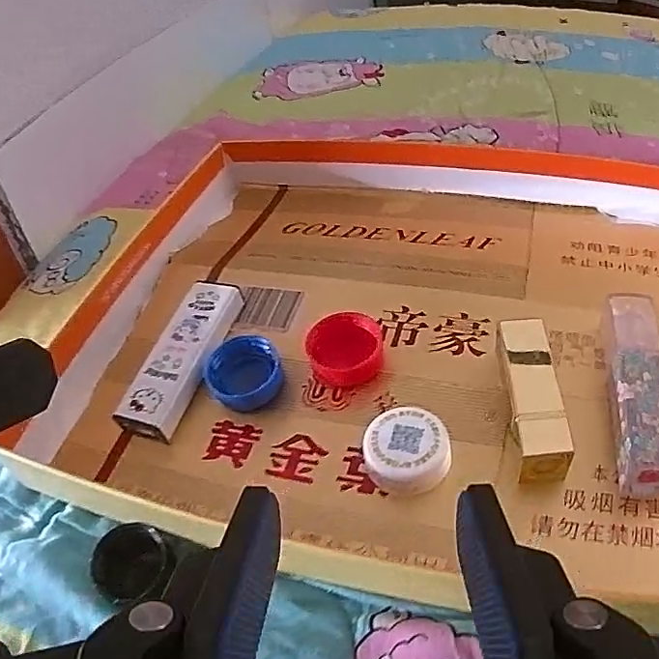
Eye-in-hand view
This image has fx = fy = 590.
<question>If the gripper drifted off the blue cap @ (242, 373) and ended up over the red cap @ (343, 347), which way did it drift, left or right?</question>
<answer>Right.</answer>
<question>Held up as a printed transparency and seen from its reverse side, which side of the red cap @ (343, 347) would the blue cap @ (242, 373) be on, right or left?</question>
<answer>Right.</answer>
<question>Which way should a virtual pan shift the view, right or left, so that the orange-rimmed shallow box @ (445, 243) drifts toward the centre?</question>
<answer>Right.</answer>
